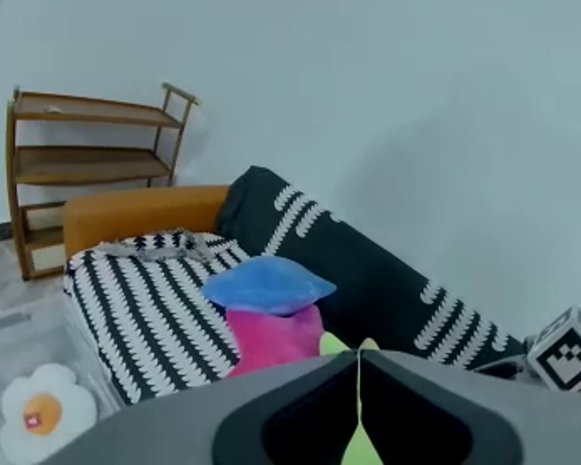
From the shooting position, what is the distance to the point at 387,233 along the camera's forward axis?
0.788 metres

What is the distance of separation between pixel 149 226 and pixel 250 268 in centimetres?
42.1

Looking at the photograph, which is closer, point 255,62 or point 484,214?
point 484,214

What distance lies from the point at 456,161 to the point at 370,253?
406 mm

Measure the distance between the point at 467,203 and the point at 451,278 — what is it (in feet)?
0.819

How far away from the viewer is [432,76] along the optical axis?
0.632m

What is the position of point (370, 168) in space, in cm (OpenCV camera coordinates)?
(26.5, -22.2, 80.2)

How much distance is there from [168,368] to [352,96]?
0.972 m

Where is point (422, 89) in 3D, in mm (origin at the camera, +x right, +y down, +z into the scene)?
(400, -473, 659)

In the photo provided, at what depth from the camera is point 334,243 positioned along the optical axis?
0.838m

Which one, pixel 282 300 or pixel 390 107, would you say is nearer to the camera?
pixel 282 300

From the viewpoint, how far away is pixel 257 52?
1.055 metres

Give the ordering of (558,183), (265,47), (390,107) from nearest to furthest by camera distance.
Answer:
(558,183) → (390,107) → (265,47)

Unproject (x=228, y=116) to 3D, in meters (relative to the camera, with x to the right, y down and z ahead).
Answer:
(-0.321, -0.561, 1.199)

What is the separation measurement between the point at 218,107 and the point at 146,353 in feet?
3.713

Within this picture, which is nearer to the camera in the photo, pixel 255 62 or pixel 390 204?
pixel 390 204

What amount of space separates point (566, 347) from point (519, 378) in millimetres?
75

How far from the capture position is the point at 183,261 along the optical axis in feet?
2.765

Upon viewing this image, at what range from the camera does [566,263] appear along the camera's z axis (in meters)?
0.447

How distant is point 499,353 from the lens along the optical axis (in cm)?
53.0

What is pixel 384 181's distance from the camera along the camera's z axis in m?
0.778

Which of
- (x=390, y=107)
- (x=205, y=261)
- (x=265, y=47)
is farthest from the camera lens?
(x=265, y=47)

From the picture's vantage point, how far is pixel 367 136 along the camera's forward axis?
79.5 cm
